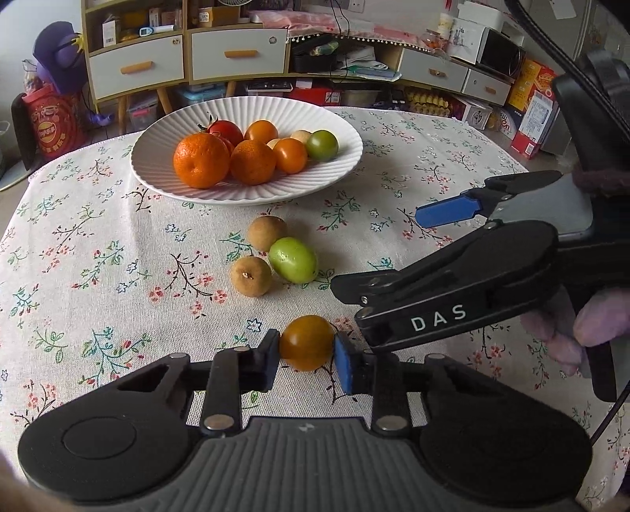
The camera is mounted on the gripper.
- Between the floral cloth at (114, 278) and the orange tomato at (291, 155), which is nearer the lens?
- I'd say the floral cloth.
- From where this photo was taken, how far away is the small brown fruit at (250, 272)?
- Approximately 0.165 m.
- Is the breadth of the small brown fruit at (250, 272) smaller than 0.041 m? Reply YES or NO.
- YES
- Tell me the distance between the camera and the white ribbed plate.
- It's roughly 0.221 m from the lens.
